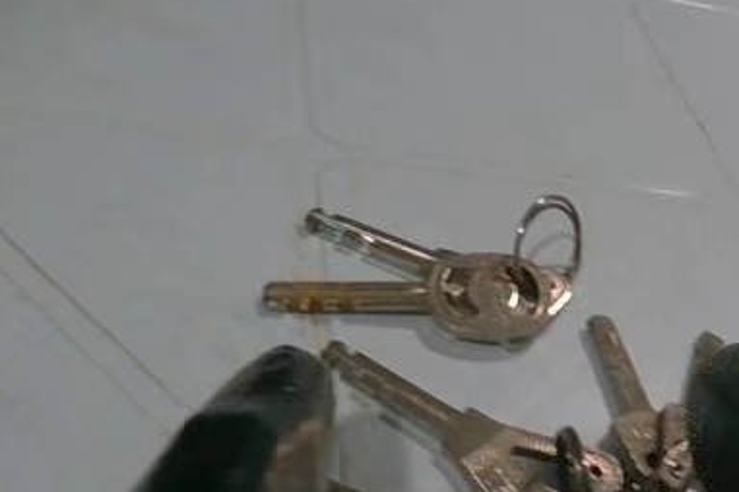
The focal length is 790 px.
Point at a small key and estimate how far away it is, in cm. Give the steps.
Location: (499, 299)
Edges: (267, 286), (577, 268)
Apparent size = sqrt((577 - 267)**2 + (286 - 268)**2) = 311 px
Physical size ~ 6.4 cm
Depth = focal length * physical size / apparent size = 790 * 6.4 / 311 = 16.3 cm
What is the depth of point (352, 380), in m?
0.14
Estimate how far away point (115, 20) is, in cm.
19.8
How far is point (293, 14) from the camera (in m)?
0.22
